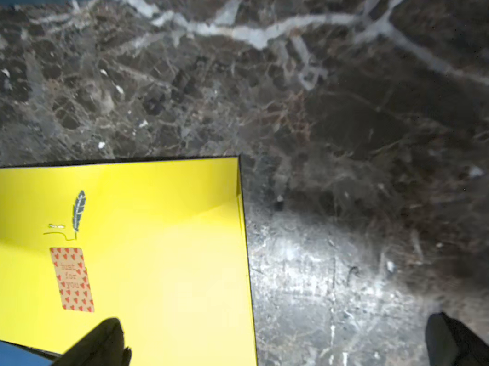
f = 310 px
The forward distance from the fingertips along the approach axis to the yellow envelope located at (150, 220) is 2.5 inches.
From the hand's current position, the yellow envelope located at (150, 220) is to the left.
